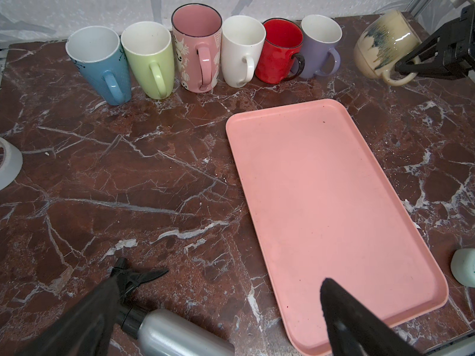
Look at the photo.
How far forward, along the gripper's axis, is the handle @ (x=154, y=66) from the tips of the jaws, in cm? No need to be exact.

~31 centimetres

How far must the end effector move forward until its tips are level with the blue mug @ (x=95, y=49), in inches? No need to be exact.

~14 inches

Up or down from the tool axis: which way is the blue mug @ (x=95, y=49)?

up

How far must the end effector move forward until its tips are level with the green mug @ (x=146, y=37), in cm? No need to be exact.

~37 centimetres

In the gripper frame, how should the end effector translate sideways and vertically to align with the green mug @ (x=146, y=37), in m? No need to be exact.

0.13 metres left, 0.14 metres up

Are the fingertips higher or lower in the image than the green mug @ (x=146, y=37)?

lower

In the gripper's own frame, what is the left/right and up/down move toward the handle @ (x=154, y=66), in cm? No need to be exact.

10 centimetres left, 9 centimetres up

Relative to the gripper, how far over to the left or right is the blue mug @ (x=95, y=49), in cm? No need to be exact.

22 centimetres left

